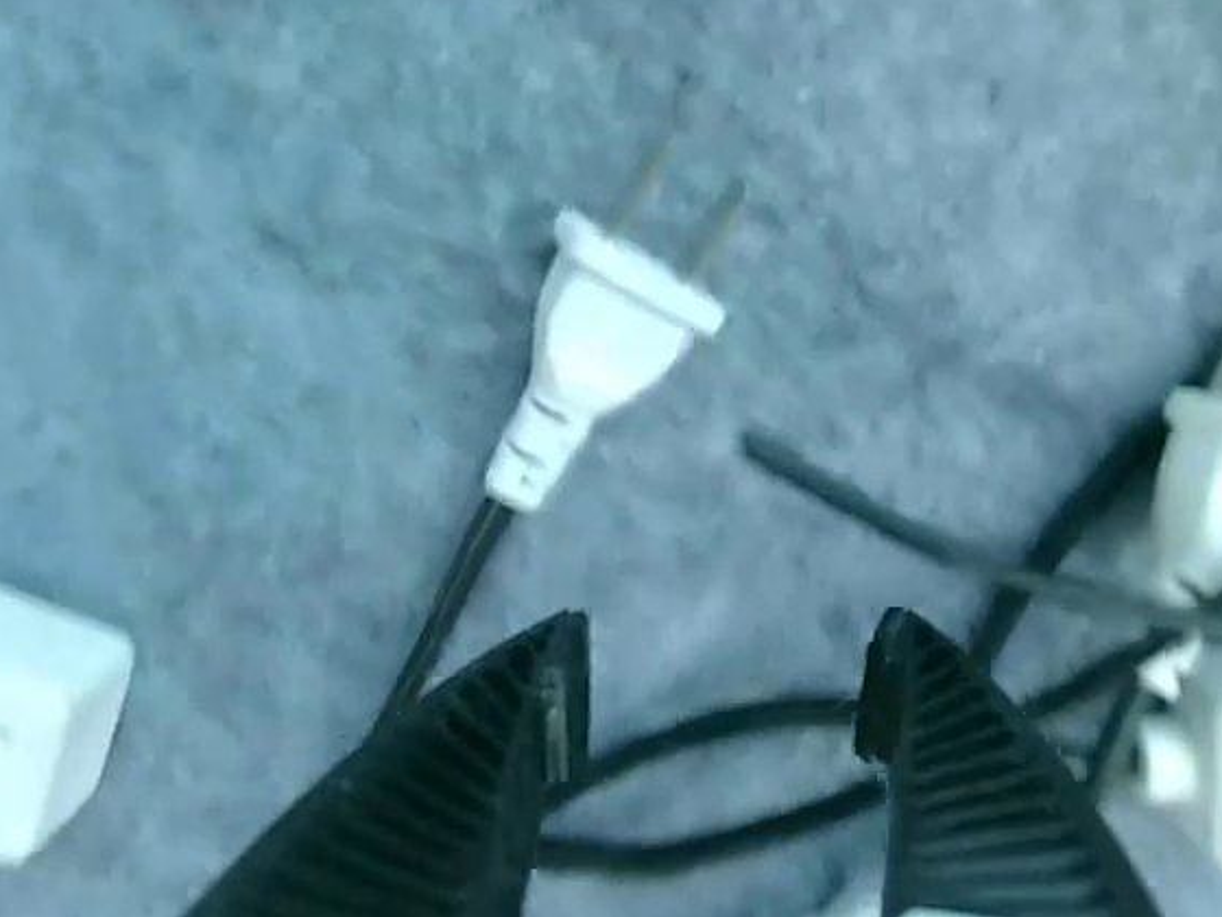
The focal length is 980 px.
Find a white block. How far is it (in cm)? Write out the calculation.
Position in the image: (20, 697)
Opposite edges: (39, 599), (39, 850)
Apparent span = 850 − 599 = 251 px
Actual span ≈ 3.6 cm
Distance from the camera = focal length × actual span ÷ apparent span = 980 × 3.6 ÷ 251 = 14.1 cm
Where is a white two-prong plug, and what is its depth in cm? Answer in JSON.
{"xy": [603, 335], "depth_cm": 13.7}
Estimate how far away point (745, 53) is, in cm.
13.2
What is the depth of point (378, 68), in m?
0.13
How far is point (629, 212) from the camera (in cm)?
13.7
